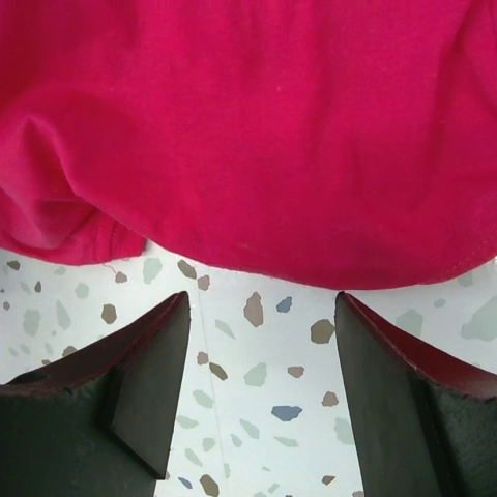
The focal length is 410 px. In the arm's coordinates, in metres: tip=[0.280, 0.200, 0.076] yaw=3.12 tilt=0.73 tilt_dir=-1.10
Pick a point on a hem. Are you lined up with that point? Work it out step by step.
Hem: pixel (340, 283)
Spot straight below the gripper: (303, 268)
Error right in the image ≈ 0.017 m
Error up in the image ≈ -0.007 m
Image right, in the arm's axes = (cos(yaw), sin(yaw)) = (cos(3.12), sin(3.12)) = (-1.000, 0.022)
Image up, in the arm's axes = (-sin(yaw), cos(yaw)) = (-0.022, -1.000)
Move = error right × image right + error up × image up = 0.017 × (-1.000, 0.022) + (-0.007) × (-0.022, -1.000) = (-0.017, 0.007) m
Goal = tip + move = (0.280, 0.200) + (-0.017, 0.007) = (0.263, 0.207) m
Length of the move = √((-0.017)² + 0.007²) = 0.018 m
Lined up (within 0.02 m)? 0.018 < 0.02, so yes
